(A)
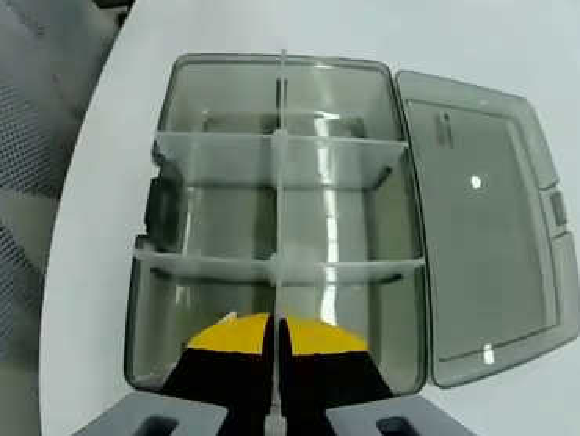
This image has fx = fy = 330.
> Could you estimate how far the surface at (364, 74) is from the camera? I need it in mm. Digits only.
160
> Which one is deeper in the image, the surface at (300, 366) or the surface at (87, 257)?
surface at (87, 257)
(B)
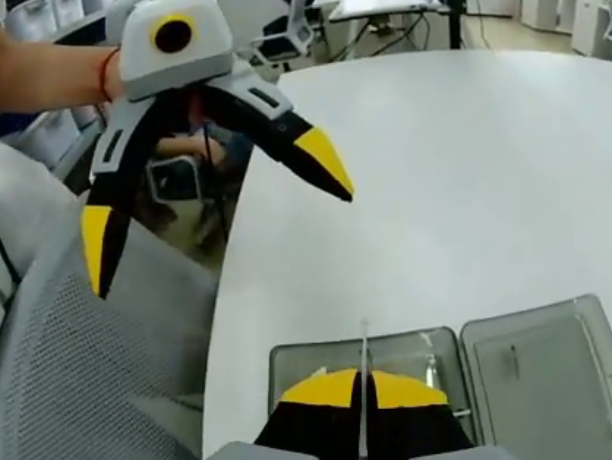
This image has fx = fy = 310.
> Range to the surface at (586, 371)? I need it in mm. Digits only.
123
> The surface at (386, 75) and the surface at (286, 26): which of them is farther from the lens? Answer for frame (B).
surface at (286, 26)
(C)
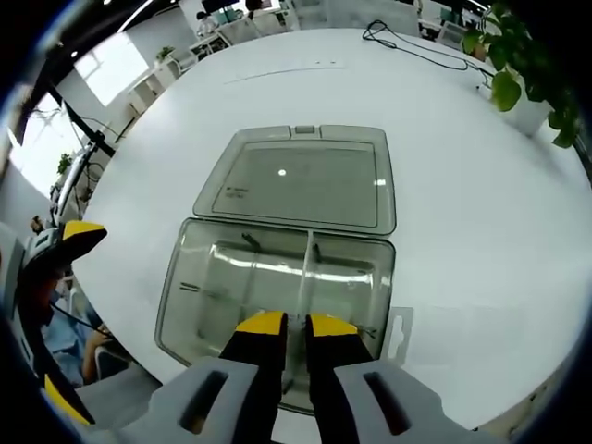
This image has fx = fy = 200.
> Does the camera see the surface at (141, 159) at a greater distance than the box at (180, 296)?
yes
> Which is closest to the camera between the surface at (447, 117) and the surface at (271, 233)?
surface at (271, 233)
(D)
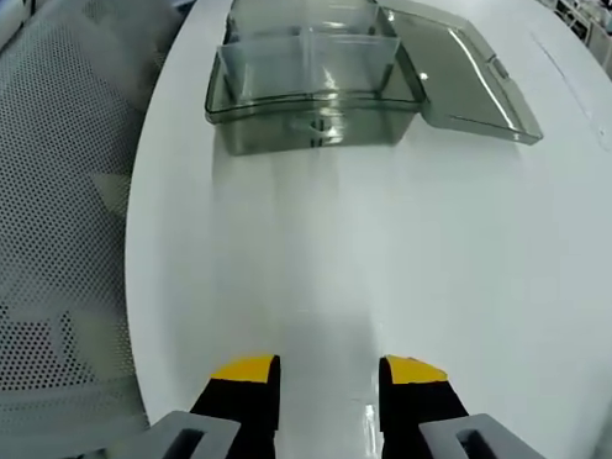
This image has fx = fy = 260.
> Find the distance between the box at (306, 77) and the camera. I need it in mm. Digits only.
158
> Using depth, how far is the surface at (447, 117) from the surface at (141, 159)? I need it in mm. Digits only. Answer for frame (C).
587
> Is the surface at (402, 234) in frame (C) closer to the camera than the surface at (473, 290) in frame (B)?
yes
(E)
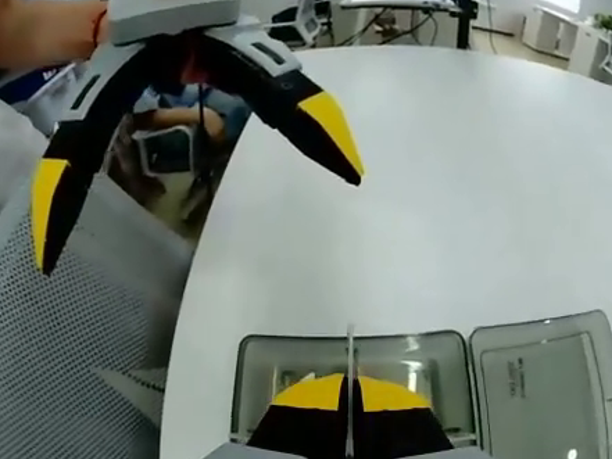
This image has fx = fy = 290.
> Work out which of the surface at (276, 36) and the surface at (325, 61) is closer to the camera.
surface at (325, 61)
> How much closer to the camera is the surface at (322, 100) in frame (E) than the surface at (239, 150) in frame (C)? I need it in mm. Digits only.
58
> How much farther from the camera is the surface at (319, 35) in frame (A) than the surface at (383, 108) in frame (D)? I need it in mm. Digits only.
106
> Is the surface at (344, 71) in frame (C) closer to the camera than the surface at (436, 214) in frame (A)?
no
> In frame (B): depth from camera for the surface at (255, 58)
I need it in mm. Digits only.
2053
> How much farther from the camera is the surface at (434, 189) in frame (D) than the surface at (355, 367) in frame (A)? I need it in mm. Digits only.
73
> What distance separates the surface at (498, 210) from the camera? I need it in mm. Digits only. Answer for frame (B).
256
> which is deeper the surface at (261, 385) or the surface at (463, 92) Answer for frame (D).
surface at (463, 92)
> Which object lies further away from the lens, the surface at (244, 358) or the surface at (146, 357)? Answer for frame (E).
surface at (146, 357)
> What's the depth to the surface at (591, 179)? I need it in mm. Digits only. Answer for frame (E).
219
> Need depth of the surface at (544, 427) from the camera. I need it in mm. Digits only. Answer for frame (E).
91
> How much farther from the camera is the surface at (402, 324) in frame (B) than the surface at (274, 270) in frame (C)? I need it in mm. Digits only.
57
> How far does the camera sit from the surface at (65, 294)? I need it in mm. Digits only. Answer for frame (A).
153
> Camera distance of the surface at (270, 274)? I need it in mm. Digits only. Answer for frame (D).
140
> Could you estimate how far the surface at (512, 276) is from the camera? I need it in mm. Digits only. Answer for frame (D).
135
